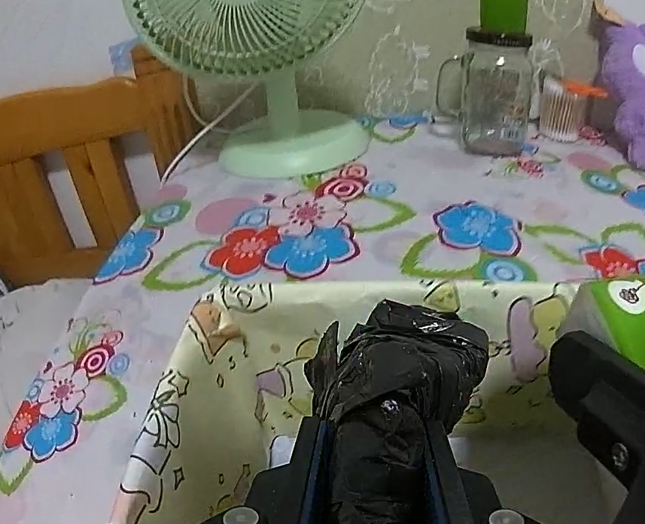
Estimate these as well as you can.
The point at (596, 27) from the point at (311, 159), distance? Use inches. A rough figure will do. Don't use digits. seventeen inches
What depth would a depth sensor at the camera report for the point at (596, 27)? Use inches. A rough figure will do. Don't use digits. nineteen inches
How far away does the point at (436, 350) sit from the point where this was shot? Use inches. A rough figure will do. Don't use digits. five inches
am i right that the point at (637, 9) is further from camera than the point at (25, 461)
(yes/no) yes
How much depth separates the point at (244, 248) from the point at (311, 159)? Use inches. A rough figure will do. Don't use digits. four inches
